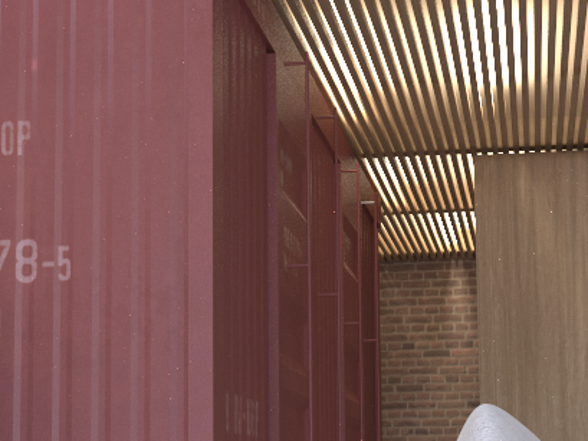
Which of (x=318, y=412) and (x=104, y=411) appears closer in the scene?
(x=104, y=411)

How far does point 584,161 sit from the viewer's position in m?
8.20

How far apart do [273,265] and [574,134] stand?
3.57 metres

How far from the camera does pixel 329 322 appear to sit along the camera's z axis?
283 inches

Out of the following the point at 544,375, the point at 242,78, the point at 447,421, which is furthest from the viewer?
the point at 447,421

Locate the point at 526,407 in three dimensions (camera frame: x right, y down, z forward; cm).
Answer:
(149, 119, 792)

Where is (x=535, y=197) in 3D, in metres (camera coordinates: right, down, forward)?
(1.58, -0.15, 8.21)

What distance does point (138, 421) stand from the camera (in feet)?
14.7

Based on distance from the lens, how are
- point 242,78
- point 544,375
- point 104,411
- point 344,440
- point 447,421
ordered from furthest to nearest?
point 447,421
point 544,375
point 344,440
point 242,78
point 104,411

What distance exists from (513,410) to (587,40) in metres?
2.38

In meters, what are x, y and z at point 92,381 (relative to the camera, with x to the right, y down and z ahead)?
(-0.71, 0.58, 4.55)

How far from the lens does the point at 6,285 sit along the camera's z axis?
469 cm

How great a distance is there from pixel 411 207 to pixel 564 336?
2405 mm

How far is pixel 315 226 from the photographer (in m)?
6.85

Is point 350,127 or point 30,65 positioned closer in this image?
point 30,65

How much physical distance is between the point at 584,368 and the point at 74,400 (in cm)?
429

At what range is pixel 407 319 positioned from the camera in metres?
12.2

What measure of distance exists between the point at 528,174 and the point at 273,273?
3168 mm

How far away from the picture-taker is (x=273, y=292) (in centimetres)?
557

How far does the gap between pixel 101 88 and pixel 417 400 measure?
7784 millimetres

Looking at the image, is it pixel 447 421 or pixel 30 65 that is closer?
pixel 30 65

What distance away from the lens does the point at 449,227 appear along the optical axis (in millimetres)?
10979

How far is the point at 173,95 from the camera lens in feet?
15.5
